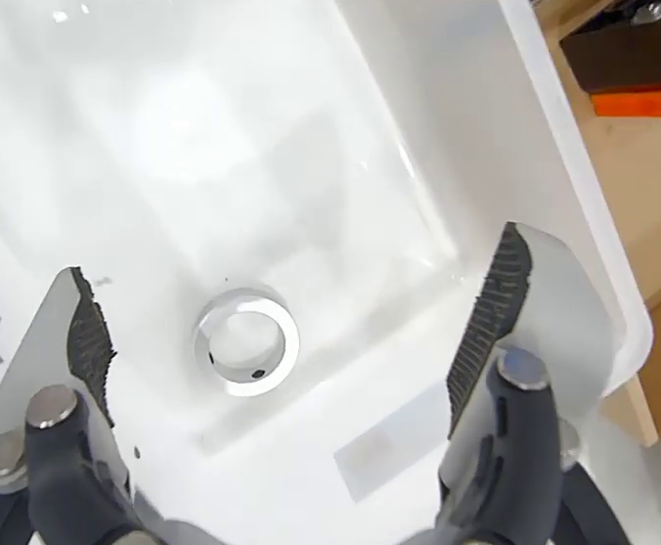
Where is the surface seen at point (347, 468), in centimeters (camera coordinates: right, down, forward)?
(0.5, 8.1, 19.6)

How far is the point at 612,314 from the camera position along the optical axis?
166 millimetres

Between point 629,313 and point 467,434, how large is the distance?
11.2 cm

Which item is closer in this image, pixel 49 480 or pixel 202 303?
pixel 49 480

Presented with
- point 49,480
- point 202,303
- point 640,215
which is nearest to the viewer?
point 49,480

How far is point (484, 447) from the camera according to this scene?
0.078 meters

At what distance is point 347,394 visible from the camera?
0.826ft

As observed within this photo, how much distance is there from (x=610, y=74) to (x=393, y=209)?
12.5 centimetres

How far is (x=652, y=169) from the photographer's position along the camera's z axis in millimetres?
271

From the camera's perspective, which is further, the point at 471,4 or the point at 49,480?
the point at 471,4

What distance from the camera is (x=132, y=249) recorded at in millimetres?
207

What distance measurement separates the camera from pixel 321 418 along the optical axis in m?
0.251

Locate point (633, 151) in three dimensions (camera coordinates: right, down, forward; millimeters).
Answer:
(171, -68, 264)

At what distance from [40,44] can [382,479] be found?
0.720 ft

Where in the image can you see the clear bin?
(495, 46)

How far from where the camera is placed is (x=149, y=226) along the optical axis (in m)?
0.206

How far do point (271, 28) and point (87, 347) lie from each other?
158 millimetres

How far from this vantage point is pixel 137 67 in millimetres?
189
